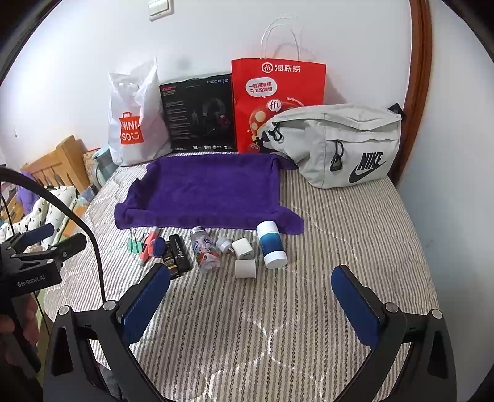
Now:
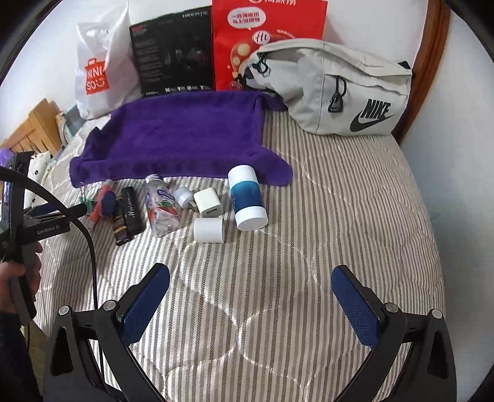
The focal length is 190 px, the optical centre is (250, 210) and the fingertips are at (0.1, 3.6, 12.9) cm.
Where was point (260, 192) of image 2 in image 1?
[280, 240]
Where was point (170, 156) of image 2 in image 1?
[206, 212]
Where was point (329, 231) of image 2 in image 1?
[332, 266]
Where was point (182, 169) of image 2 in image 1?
[219, 223]
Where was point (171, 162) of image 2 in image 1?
[210, 217]
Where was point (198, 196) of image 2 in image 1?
[236, 244]
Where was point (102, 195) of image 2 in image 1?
[151, 240]
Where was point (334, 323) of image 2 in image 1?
[339, 332]
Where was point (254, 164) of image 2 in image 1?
[275, 219]
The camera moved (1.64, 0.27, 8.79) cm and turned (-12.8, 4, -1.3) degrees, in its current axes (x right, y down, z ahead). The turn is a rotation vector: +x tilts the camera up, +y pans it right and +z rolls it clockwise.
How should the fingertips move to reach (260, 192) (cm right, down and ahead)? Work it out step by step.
Match in image 1: (280, 240)
Lens distortion: small
Without the rotation = (280, 240) rotated by (12.8, -4, 1.3) degrees = (266, 198)
Shift in x = 266 - 260 = 6 px, too small to triangulate
Depth by eye ≈ 22.5 cm
Right of the camera = (x - centre x) * depth / focal length = (260 - 250) * 22.5 / 190 = 1.2 cm
Down from the camera = (y - centre y) * depth / focal length = (192 - 210) * 22.5 / 190 = -2.1 cm
From the fingertips = (right, down, depth) - fingertips = (1.2, -2.1, 22.5) - (0.1, 3.6, 12.9) = (1.1, -5.7, 9.6) cm
Between the fingers? no
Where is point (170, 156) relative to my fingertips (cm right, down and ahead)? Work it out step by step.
Match in image 1: (206, 212)
Lens distortion: too large to triangulate
Depth by eye ≈ 23.5 cm
Right of the camera ≈ -10.9 cm
Down from the camera ≈ -7.2 cm
From the fingertips = (right, down, depth) - fingertips = (-10.9, -7.2, 23.5) - (0.1, 3.6, 12.9) = (-11.0, -10.8, 10.6) cm
Between the fingers? no
